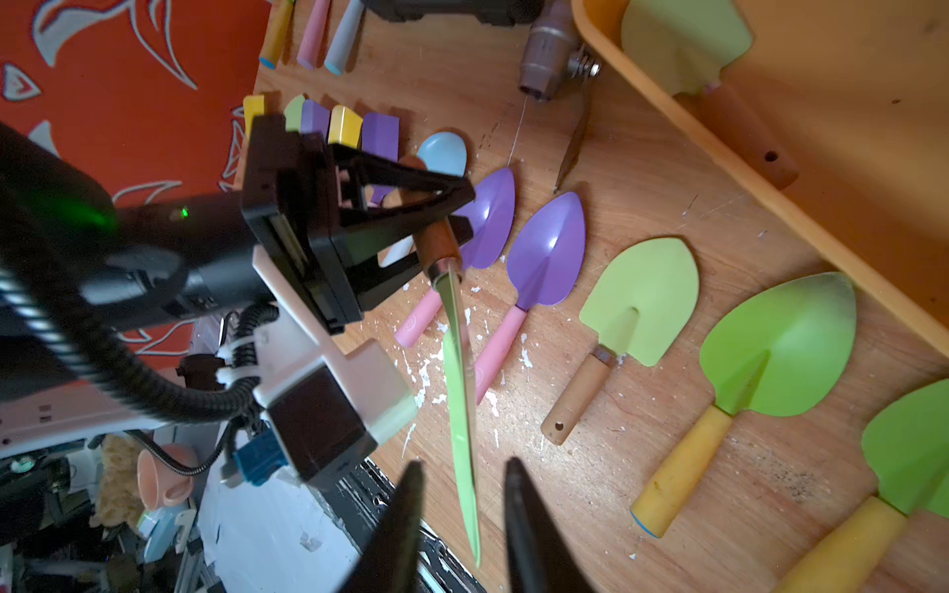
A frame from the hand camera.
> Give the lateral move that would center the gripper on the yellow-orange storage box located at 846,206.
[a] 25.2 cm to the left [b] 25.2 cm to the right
[b]
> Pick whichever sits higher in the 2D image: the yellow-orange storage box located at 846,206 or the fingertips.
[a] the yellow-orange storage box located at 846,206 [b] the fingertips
[a]
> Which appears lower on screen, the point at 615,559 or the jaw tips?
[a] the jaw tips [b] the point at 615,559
[b]
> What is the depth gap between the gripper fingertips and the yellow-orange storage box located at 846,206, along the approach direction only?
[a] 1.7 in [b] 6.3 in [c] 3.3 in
[b]
